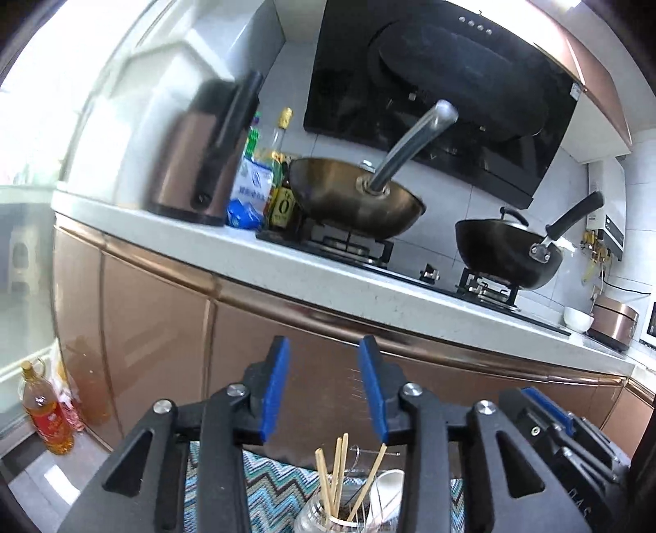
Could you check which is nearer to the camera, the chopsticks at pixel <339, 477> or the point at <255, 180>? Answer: the chopsticks at pixel <339, 477>
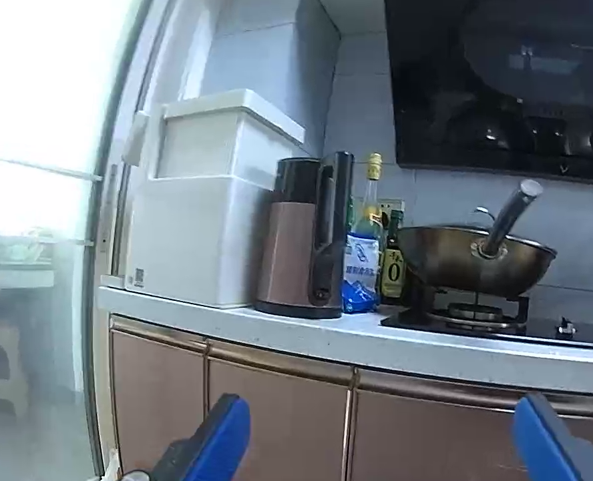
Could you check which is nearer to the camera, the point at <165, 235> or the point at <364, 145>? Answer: the point at <165, 235>
